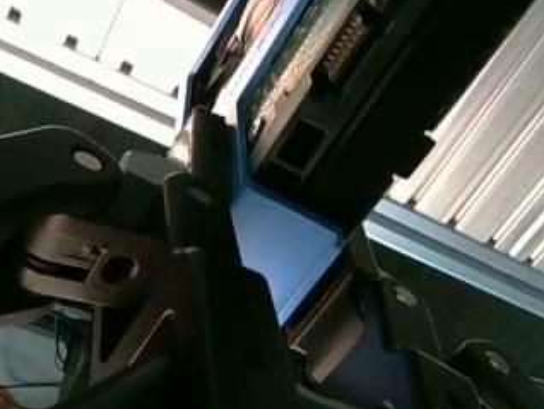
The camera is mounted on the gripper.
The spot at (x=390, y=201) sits 52.6 cm from the camera.
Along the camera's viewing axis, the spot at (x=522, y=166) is 52.4 cm out.
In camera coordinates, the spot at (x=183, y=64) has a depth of 46.4 cm.
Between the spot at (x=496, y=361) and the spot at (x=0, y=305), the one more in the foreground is the spot at (x=0, y=305).
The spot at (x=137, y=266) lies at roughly 10.9 cm from the camera.
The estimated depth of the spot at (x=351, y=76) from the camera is 12.2 cm.
